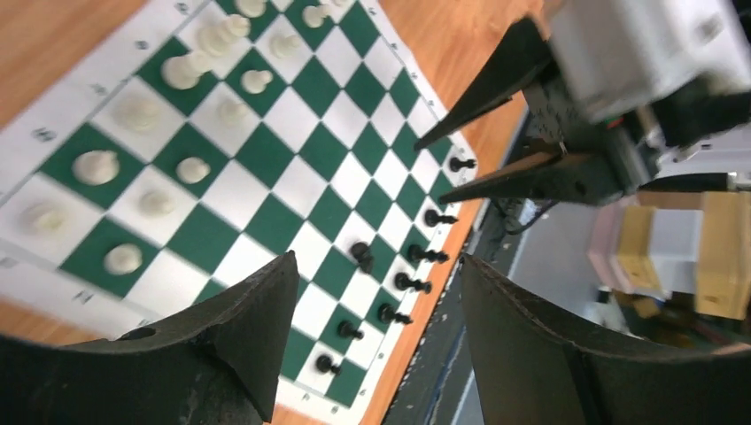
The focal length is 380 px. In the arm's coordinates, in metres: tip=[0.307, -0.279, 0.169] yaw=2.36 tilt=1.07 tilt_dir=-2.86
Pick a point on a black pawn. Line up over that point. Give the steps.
Black pawn: pixel (402, 282)
Spot straight below the gripper: (227, 237)
Gap right in the picture ≈ 0.174 m
Gap up in the picture ≈ -0.052 m
Picture right, in the arm's axes = (cos(yaw), sin(yaw)) = (cos(2.36), sin(2.36)) = (-0.710, 0.704)
Picture up, in the arm's axes = (-sin(yaw), cos(yaw)) = (-0.704, -0.710)
Move = gap right × picture right + gap up × picture up = 0.174 × (-0.710, 0.704) + (-0.052) × (-0.704, -0.710) = (-0.087, 0.159) m
New position = tip + move = (0.307, -0.279) + (-0.087, 0.159) = (0.220, -0.120) m
Length of the move = √((-0.087)² + 0.159²) = 0.181 m
Lined up to begin with (within 0.02 m)? 0.181 ≥ 0.02, so no
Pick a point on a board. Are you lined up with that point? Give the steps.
Board: pixel (319, 183)
Spot straight below the gripper: (227, 237)
Gap right in the picture ≈ 0.075 m
Gap up in the picture ≈ 0.042 m
Picture right, in the arm's axes = (cos(yaw), sin(yaw)) = (cos(2.36), sin(2.36)) = (-0.710, 0.704)
Picture up, in the arm's axes = (-sin(yaw), cos(yaw)) = (-0.704, -0.710)
Move = gap right × picture right + gap up × picture up = 0.075 × (-0.710, 0.704) + 0.042 × (-0.704, -0.710) = (-0.083, 0.023) m
New position = tip + move = (0.307, -0.279) + (-0.083, 0.023) = (0.224, -0.256) m
Length of the move = √((-0.083)² + 0.023²) = 0.086 m
Lined up (within 0.02 m)? 0.086 ≥ 0.02, so no
